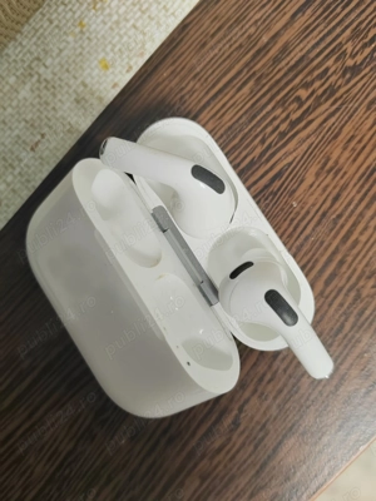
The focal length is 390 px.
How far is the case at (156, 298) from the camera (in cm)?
9.6
